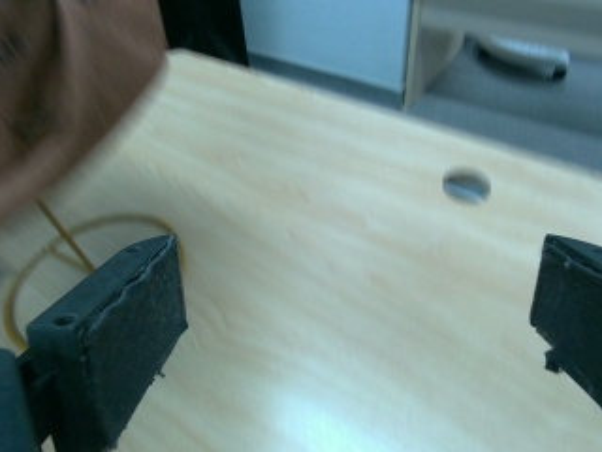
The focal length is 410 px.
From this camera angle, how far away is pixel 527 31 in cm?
115.0

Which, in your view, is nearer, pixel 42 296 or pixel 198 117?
pixel 42 296

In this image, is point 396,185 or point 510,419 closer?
point 510,419

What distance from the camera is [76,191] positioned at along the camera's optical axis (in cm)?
49.0

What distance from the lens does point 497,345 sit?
1.049ft

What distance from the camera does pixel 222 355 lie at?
336mm

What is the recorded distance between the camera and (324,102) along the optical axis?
58.3 centimetres

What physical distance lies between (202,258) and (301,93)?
0.319m

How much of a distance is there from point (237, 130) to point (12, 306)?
316 mm

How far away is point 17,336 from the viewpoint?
363 millimetres

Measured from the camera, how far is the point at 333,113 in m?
0.562

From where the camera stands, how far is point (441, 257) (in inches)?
15.10

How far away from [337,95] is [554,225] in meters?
1.281

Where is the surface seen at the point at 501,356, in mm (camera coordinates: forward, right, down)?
(313, 158, 103)

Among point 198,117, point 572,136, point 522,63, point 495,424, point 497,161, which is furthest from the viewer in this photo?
point 522,63

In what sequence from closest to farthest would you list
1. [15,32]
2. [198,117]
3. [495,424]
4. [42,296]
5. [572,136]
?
[15,32] < [495,424] < [42,296] < [198,117] < [572,136]

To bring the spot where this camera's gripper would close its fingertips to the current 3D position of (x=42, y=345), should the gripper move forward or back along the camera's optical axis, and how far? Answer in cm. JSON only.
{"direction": "back", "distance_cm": 5.0}

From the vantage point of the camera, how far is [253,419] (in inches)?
11.81

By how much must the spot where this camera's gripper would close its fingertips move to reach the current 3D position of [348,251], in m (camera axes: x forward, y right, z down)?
(0.285, 0.032, 0.018)

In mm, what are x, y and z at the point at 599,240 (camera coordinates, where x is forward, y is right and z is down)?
(381, 291, 14)

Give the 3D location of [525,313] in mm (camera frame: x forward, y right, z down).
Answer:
(336, 191, 74)

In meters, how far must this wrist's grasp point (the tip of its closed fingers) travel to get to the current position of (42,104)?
0.184

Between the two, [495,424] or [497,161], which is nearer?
[495,424]

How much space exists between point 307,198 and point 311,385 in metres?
0.206

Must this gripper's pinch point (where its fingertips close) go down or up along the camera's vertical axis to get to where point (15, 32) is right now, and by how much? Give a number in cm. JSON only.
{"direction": "up", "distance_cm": 9.5}

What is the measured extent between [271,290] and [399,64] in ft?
4.349

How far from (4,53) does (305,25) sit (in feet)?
5.028
